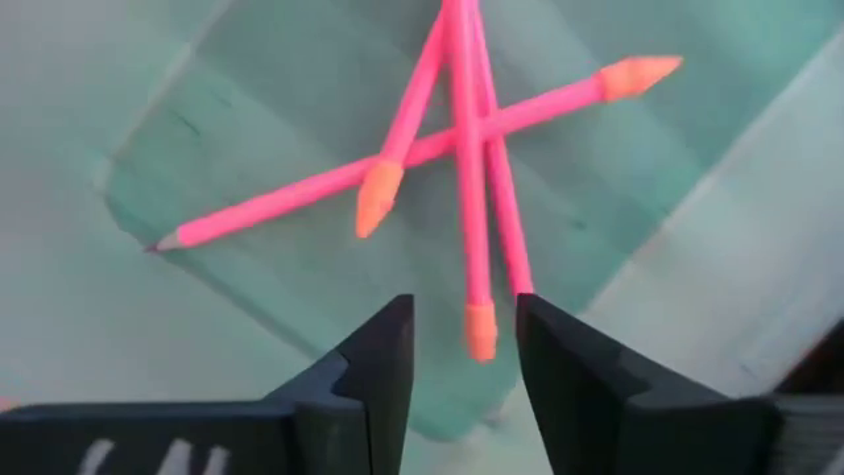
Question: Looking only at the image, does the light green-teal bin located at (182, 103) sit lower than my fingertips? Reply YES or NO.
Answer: NO

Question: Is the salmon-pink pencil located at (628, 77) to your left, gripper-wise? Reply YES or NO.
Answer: NO

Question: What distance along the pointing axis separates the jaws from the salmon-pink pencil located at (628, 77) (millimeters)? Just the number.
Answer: 56

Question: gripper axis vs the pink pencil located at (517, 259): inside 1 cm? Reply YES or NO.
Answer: NO

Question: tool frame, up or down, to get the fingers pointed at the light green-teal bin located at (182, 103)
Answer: up

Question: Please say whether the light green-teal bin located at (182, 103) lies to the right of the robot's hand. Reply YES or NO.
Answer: NO

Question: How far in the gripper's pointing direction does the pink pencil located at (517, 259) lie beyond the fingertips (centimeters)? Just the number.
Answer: 5.1

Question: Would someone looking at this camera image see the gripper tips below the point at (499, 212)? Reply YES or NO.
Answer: YES

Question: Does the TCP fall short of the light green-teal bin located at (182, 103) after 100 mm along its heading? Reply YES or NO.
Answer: NO

